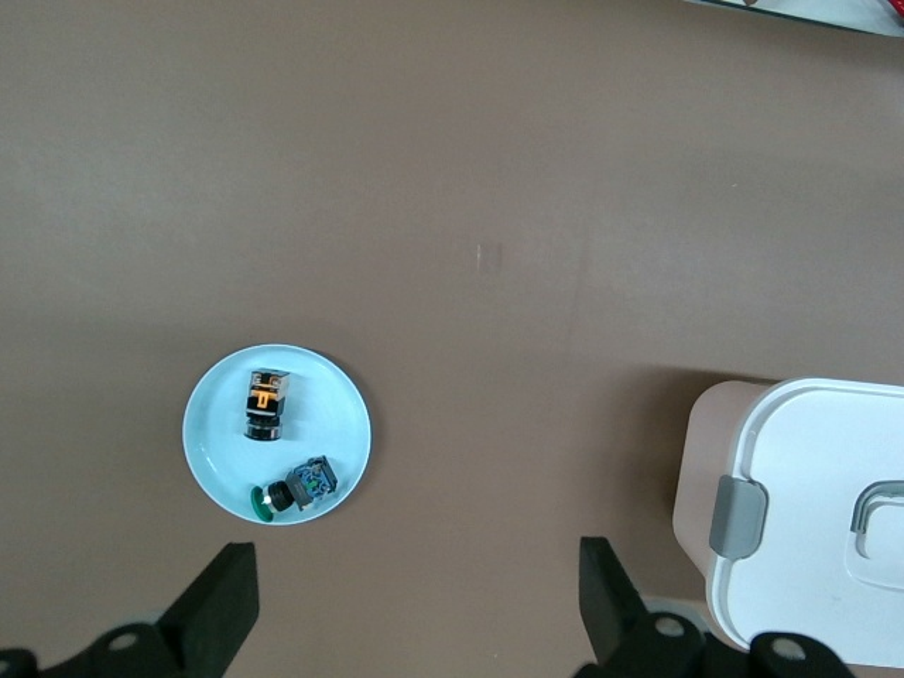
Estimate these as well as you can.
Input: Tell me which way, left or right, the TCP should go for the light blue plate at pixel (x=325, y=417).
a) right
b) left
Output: b)
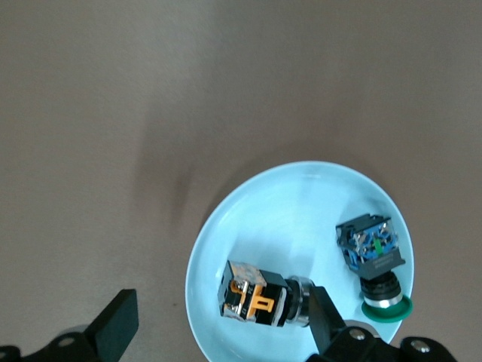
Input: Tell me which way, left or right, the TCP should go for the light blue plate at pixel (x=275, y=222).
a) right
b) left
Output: a)
